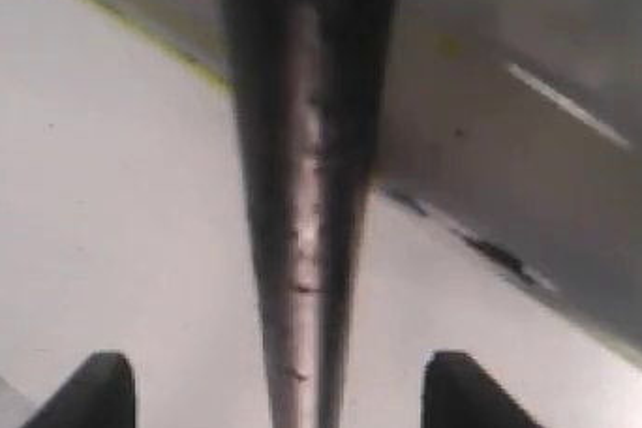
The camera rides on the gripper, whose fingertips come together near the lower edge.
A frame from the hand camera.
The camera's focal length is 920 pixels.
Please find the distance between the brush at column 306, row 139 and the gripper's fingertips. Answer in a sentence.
Distance from the claw tips to the brush at column 306, row 139 is estimated at 4.9 centimetres.
